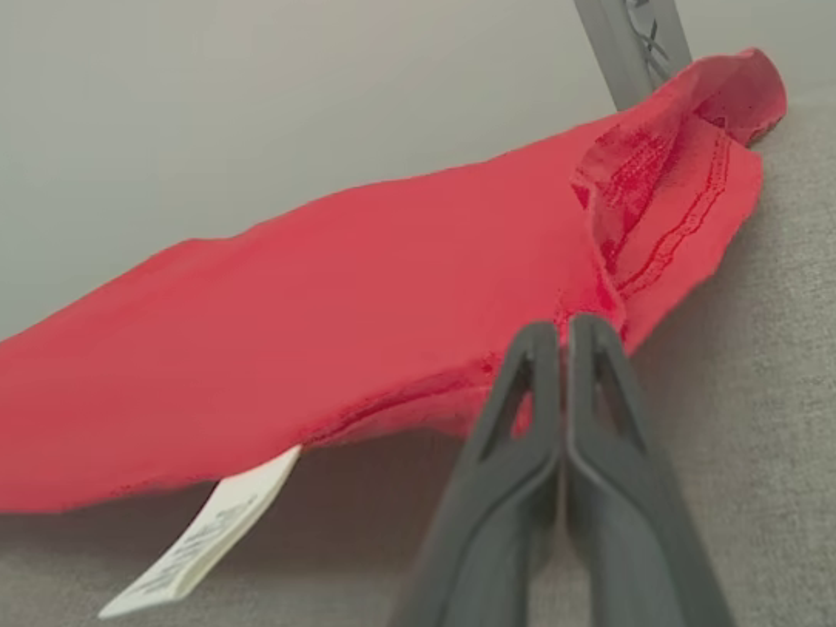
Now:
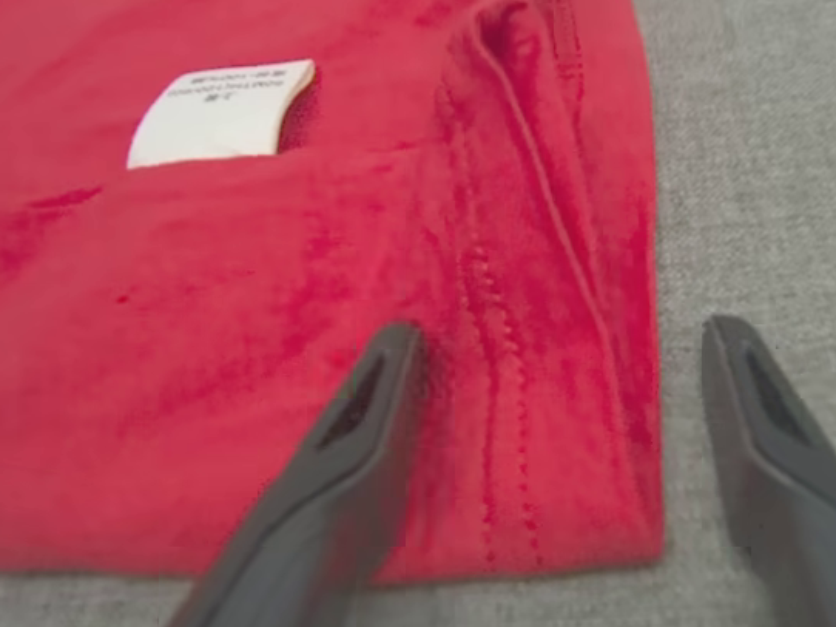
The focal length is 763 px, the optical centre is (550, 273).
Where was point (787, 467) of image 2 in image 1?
on the gripper
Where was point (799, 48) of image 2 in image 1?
out of view
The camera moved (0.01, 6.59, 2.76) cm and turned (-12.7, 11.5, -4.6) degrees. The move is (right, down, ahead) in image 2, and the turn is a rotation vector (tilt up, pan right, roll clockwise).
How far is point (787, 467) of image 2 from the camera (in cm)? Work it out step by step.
Match in image 1: it moves with the camera, so can't triangulate
Depth ≈ 7.7 cm
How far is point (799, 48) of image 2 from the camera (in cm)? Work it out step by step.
Match in image 1: out of view, so can't triangulate
Depth ≈ 13.4 cm
